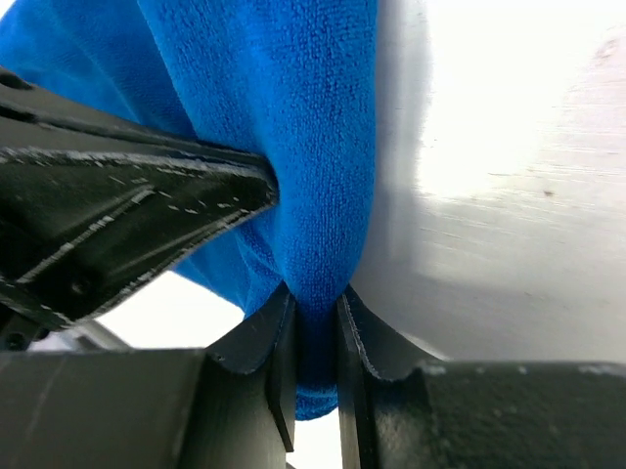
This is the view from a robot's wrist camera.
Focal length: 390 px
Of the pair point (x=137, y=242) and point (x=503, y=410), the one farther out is point (x=137, y=242).
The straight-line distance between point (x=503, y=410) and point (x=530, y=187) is 8.3cm.
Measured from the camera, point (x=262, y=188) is 11.8cm away.
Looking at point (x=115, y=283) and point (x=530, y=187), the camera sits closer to point (x=530, y=187).
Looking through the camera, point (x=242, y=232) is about 14.1cm away.
